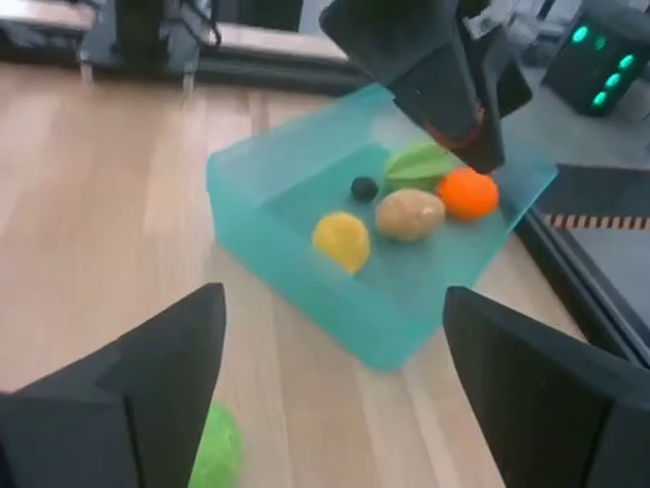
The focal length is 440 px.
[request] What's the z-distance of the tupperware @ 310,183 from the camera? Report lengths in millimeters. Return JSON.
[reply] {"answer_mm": 407}
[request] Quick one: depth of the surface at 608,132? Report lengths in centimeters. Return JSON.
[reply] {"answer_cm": 270.9}
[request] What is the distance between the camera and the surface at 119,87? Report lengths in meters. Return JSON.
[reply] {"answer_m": 0.456}
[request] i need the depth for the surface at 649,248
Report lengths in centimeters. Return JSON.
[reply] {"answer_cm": 198.3}
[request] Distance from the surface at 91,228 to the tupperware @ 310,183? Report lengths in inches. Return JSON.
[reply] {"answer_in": 7.5}
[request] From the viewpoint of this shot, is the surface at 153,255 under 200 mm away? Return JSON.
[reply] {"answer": false}
